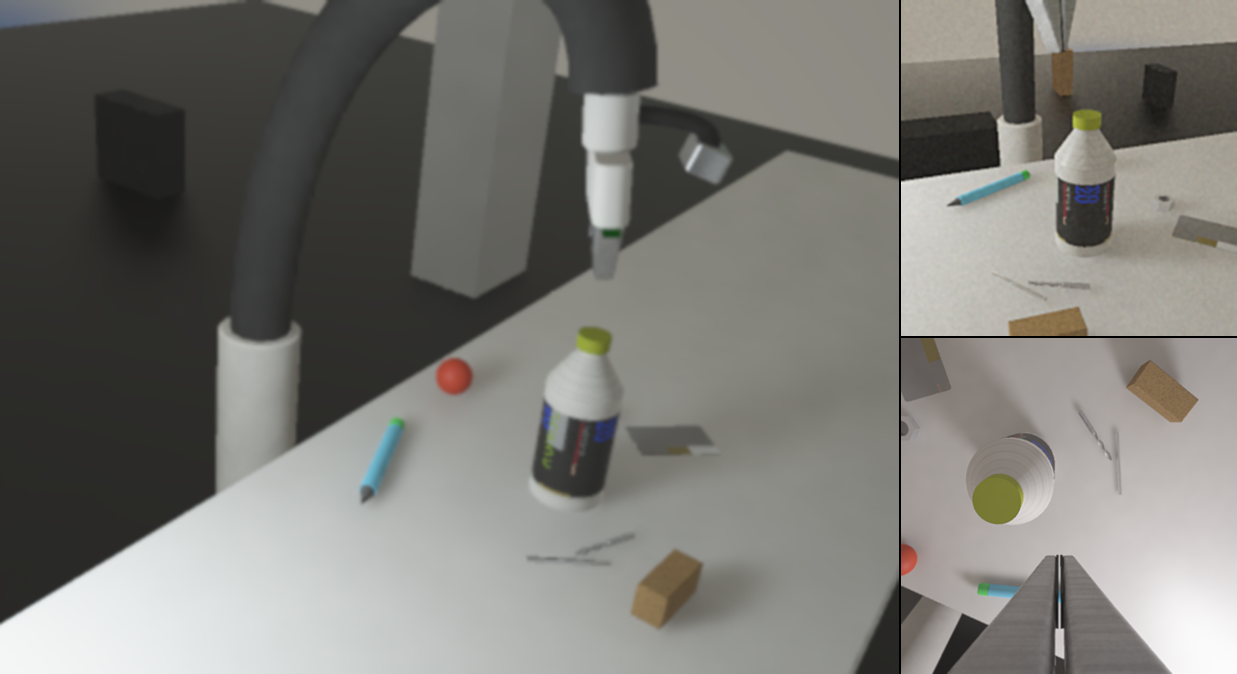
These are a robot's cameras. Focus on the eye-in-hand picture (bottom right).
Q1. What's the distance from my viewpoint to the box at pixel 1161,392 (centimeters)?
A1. roughly 28.0 centimeters

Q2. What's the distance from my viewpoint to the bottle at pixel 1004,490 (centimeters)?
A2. roughly 16.7 centimeters

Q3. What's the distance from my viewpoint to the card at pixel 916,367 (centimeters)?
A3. roughly 29.0 centimeters

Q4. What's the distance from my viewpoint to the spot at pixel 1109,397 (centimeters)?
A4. roughly 30.8 centimeters

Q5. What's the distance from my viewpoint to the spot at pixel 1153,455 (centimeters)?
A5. roughly 33.0 centimeters

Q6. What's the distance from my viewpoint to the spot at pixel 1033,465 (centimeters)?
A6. roughly 19.9 centimeters

